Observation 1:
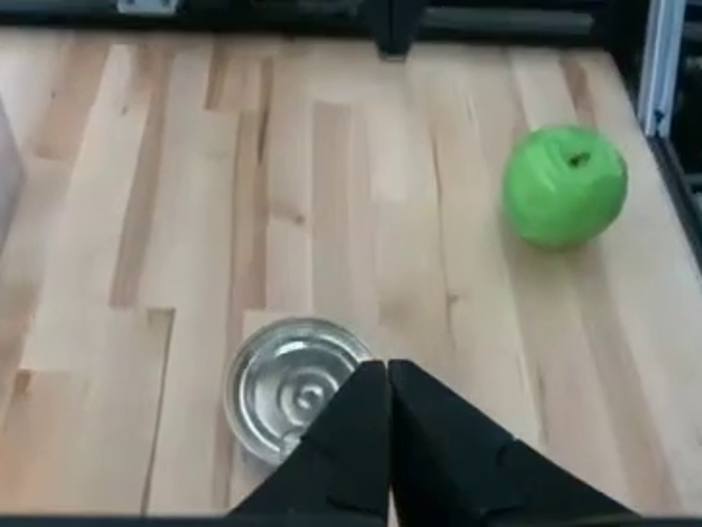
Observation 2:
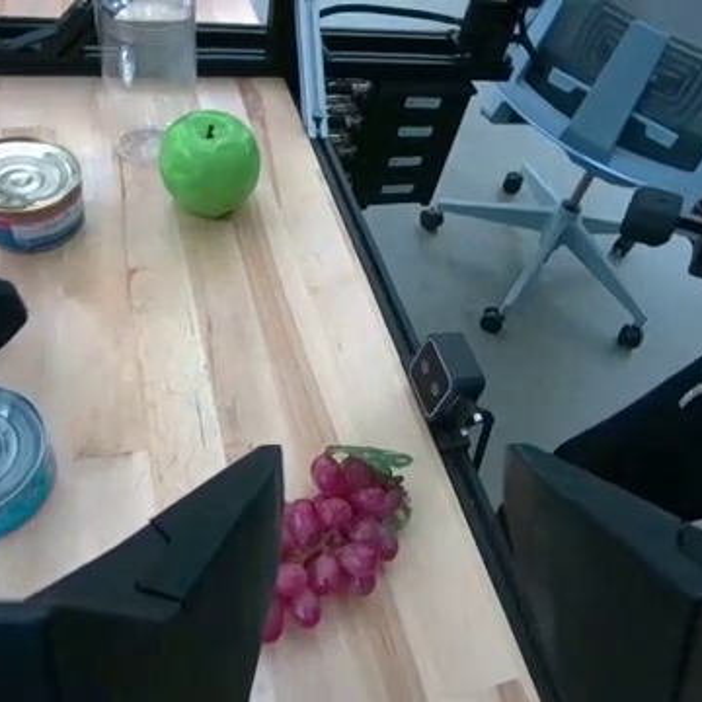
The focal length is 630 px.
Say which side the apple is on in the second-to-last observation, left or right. Right
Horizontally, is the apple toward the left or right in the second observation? Left
